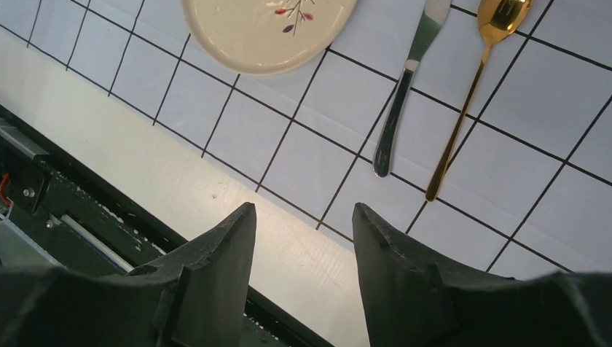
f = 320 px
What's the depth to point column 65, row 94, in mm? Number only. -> 438
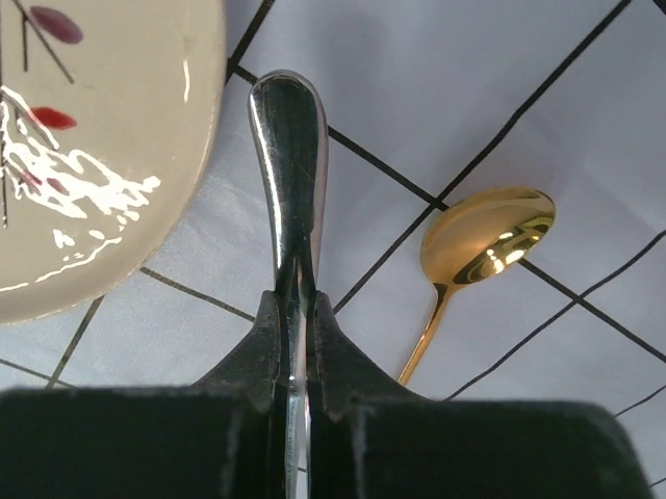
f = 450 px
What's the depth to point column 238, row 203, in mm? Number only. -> 155
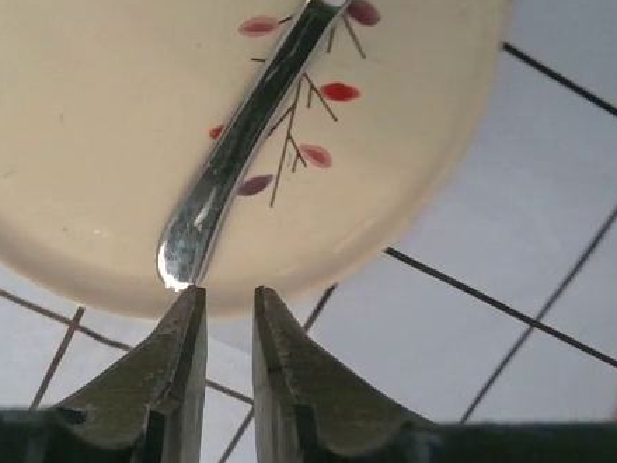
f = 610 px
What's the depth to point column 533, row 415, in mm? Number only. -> 270
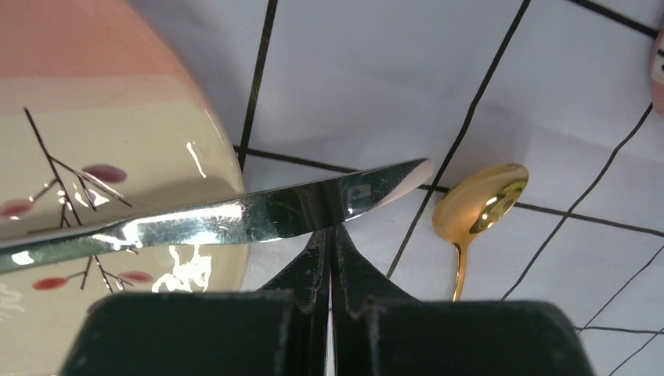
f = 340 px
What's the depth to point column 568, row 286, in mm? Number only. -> 206
